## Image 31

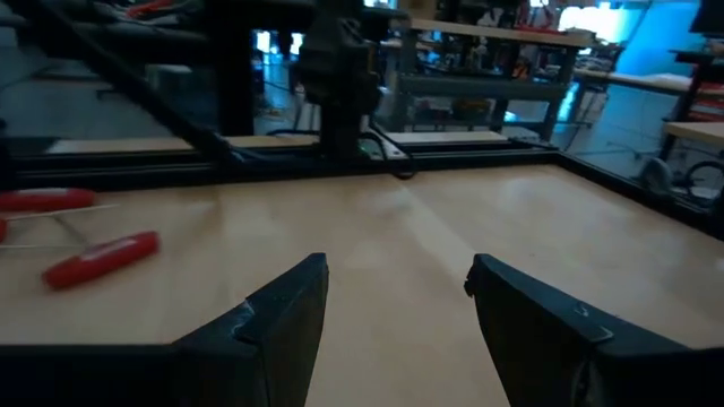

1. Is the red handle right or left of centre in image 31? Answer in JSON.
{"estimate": "left"}
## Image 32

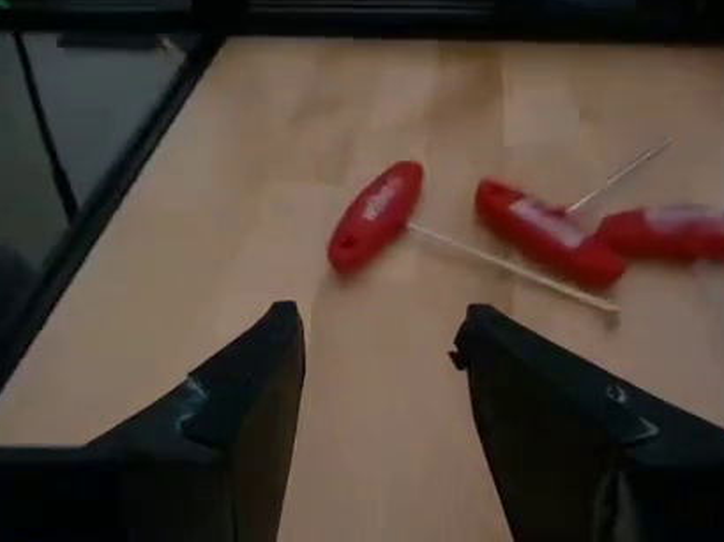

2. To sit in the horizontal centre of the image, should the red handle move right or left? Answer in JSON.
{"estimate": "left"}
